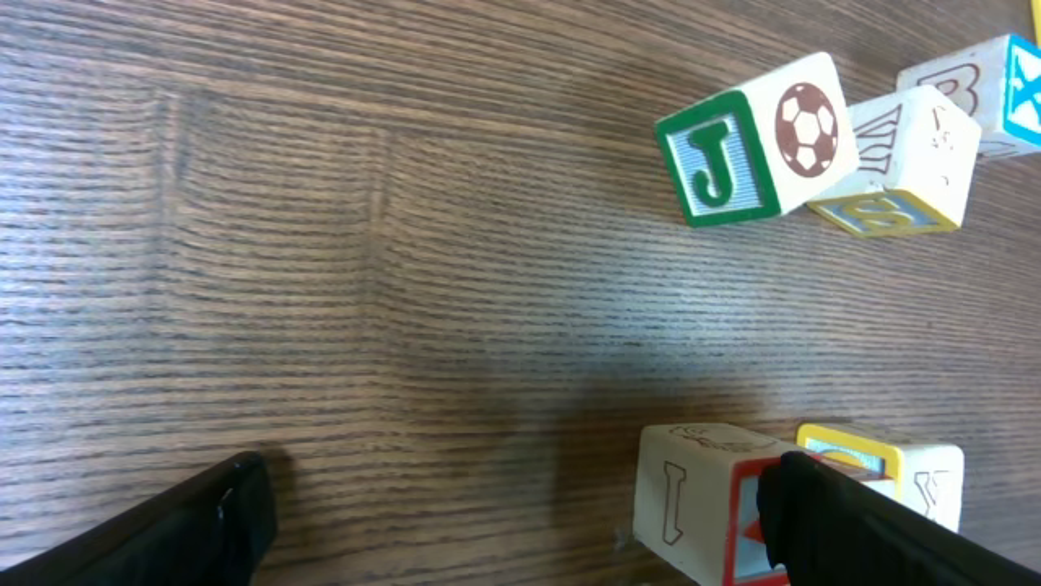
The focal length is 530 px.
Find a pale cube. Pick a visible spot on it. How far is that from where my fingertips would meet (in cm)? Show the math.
Where the fingertips would meet: at (518, 481), depth ~ 9.5 cm
Pale cube: at (903, 163), depth ~ 13.6 cm
Ahead = object depth - fingertip depth = 13.6 - 9.5 = 4.1 cm
Right of the fingertips ~ 10.0 cm
Down from the fingertips ~ -6.8 cm
Distance = sqrt(ahead**2 + right**2 + down**2) = sqrt(4.1**2 + 10.0**2 + (-6.8)**2) = 12.8 cm
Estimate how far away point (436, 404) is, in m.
0.113
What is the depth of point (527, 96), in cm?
12.1
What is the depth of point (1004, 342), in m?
0.216
